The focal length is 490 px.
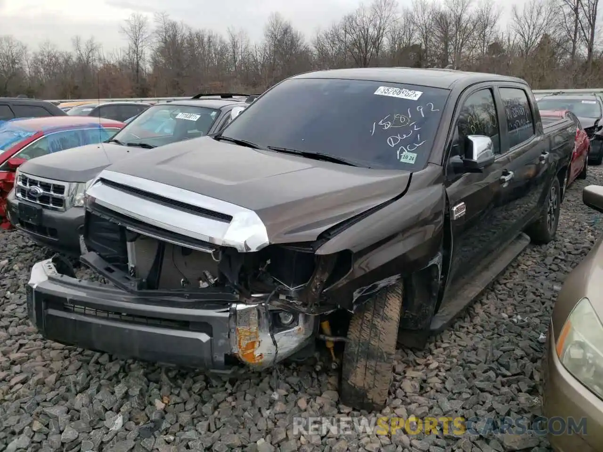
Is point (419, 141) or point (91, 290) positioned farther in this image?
point (419, 141)

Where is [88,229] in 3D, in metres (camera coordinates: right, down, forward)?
(-1.34, 0.02, 3.09)

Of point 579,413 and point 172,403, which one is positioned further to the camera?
point 172,403

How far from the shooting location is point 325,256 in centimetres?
221

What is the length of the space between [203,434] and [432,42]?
46073mm

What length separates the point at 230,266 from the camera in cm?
231

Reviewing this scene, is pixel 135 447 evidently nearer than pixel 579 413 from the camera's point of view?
No

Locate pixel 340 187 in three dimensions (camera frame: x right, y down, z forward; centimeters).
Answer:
(20, -20, 254)

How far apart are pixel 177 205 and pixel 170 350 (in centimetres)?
69

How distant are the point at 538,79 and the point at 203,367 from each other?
36.3 metres

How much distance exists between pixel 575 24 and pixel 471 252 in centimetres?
4442

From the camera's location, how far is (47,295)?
102 inches

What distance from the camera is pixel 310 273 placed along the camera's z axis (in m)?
2.34

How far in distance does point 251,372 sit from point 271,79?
134ft

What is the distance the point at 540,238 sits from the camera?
5.65 meters

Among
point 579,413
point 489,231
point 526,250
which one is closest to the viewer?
point 579,413

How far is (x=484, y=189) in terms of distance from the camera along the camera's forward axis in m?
3.36

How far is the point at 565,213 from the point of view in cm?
744

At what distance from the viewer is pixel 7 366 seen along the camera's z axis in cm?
311

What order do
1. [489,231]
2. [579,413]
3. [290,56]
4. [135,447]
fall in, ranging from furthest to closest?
[290,56] > [489,231] > [135,447] > [579,413]

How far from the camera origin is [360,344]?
2.68 meters

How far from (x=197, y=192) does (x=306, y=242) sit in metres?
0.58

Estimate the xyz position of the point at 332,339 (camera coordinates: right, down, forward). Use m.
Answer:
(0.17, 0.62, 2.69)
